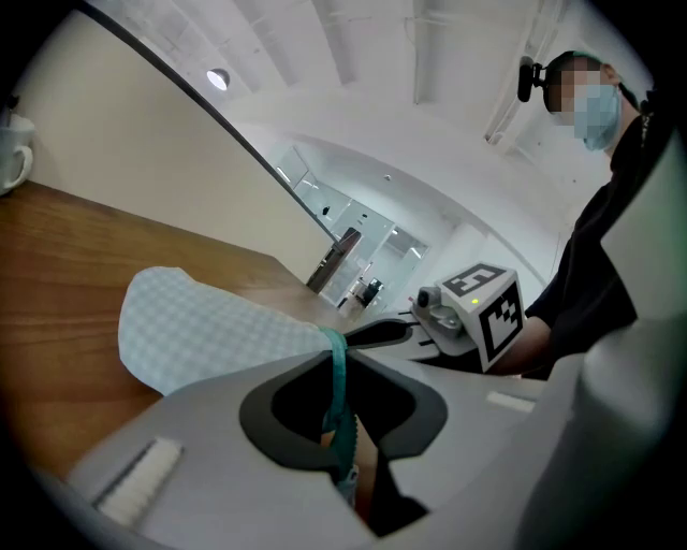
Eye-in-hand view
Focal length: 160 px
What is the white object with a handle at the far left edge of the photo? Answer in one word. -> Mug
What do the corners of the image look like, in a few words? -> Dark, with heavy vignetting
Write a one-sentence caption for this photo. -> A gripper holds a teal strap attached to a pale checkered fabric item on a wooden table while a masked person works nearby.
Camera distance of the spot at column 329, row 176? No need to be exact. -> 13 ft
